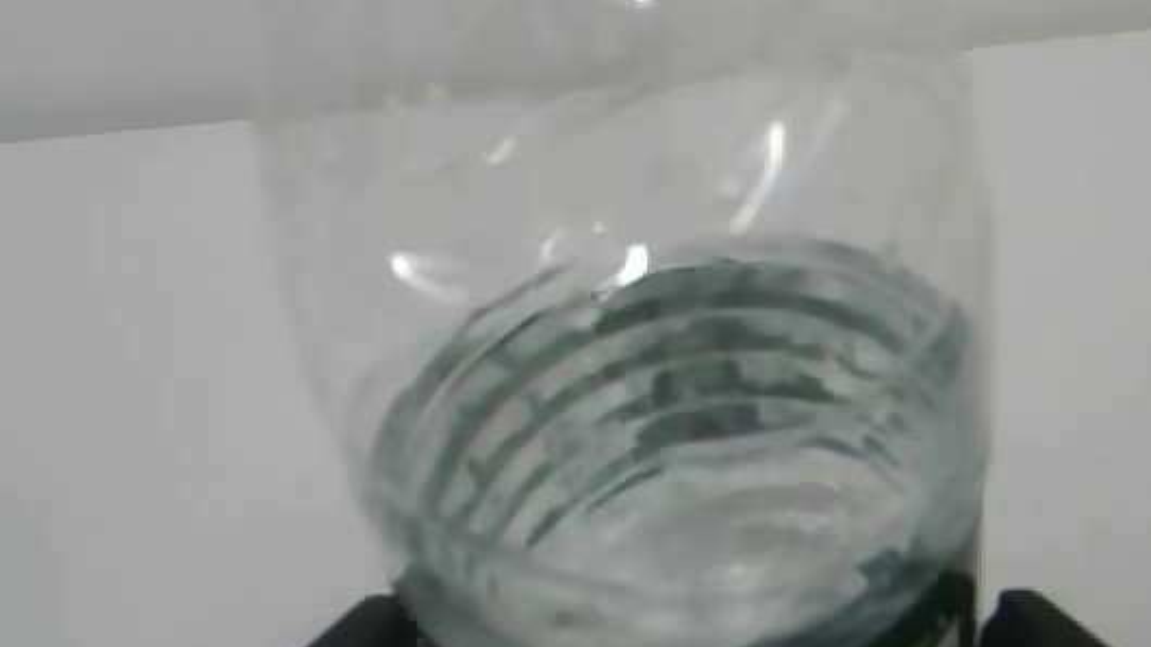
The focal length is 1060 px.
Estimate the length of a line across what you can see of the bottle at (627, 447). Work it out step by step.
Actual size ≈ 13.7 cm
Endpoints: (344, 447), (987, 447)
Size in pixels = 987 - 344 = 643 px
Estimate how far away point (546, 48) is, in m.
0.379
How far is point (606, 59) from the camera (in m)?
0.379
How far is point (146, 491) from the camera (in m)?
0.237
